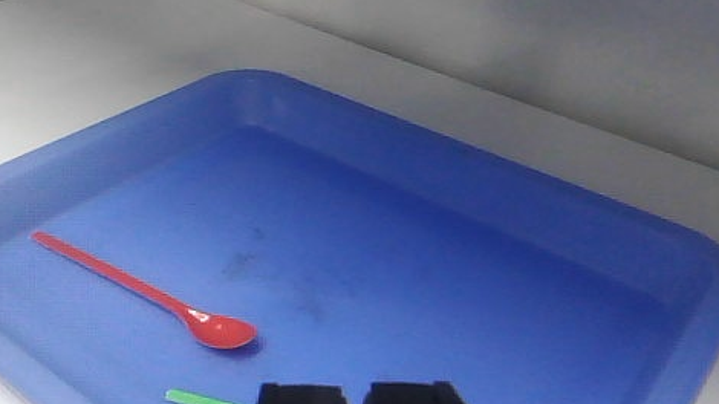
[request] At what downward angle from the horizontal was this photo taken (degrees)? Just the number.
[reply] 33
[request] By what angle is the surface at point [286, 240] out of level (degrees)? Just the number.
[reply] 1
